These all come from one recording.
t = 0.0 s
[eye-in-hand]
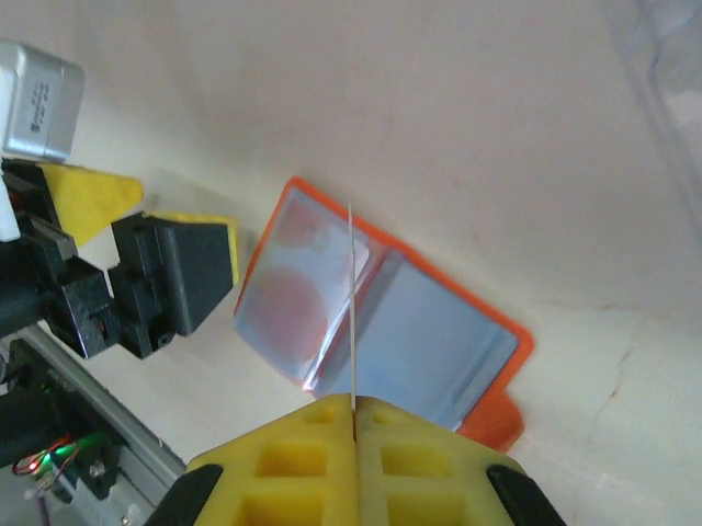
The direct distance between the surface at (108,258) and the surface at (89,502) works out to 0.24 m.
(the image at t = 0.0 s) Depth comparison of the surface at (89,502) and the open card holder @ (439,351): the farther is the surface at (89,502).
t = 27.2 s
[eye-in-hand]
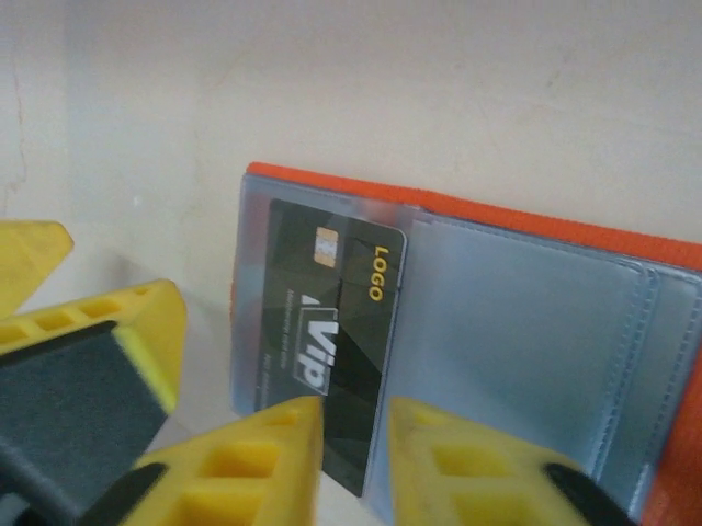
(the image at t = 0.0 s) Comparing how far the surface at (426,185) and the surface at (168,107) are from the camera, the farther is the surface at (168,107).
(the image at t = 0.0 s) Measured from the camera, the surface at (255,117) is 0.25 m away.
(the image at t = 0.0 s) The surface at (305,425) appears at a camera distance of 0.08 m.
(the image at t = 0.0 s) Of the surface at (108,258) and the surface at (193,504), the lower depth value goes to the surface at (193,504).
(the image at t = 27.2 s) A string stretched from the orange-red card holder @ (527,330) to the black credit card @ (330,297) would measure 0.06 m.
